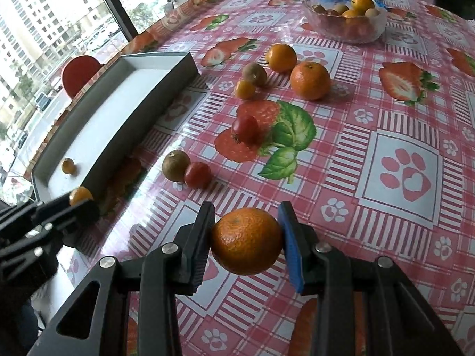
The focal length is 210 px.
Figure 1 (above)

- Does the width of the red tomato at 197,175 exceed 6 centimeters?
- No.
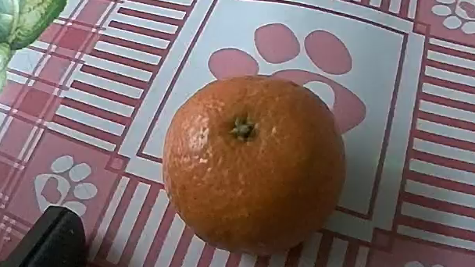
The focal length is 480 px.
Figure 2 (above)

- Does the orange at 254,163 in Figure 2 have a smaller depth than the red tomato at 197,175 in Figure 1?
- Yes.
